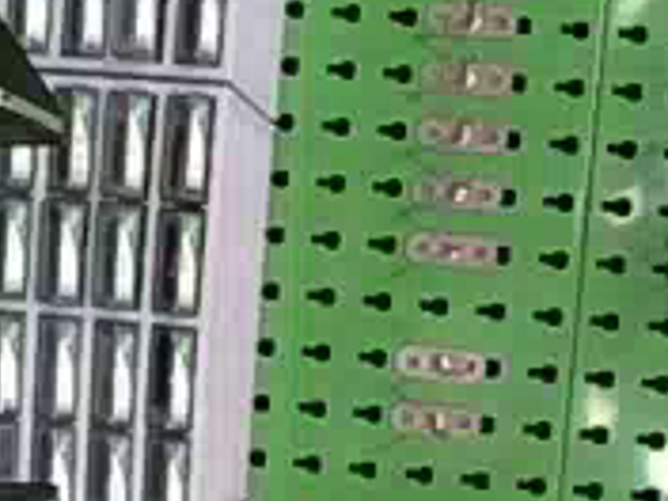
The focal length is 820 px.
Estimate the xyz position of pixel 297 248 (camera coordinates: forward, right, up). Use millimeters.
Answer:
(739, -30, 0)

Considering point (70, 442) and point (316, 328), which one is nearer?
point (70, 442)

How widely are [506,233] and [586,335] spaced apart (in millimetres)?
114

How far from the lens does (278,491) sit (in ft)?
2.399

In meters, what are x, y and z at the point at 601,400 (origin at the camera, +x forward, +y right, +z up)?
(0.694, 0.235, -0.132)

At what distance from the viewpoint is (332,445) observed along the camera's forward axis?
726 mm

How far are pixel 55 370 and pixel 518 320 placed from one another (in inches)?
14.83

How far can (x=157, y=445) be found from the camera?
0.593 meters

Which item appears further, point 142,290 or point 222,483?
point 222,483

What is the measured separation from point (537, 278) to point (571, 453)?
0.516 feet

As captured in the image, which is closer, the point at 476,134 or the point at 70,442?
the point at 70,442

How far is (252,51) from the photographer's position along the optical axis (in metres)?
0.647

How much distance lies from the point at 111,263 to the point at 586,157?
40.1 cm

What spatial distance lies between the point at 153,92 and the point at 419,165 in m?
0.242

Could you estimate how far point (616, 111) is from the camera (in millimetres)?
703

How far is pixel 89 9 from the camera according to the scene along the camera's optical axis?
1.995 ft

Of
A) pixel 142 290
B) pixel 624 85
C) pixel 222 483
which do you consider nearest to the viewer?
pixel 142 290

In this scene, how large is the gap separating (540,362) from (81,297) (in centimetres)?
37.9

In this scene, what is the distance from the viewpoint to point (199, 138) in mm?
584

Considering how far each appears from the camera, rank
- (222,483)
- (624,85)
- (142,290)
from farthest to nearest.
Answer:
1. (624,85)
2. (222,483)
3. (142,290)

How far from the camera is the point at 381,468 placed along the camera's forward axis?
71.8 cm

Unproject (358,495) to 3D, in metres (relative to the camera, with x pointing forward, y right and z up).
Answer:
(0.721, 0.023, -0.220)

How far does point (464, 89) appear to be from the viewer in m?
0.723
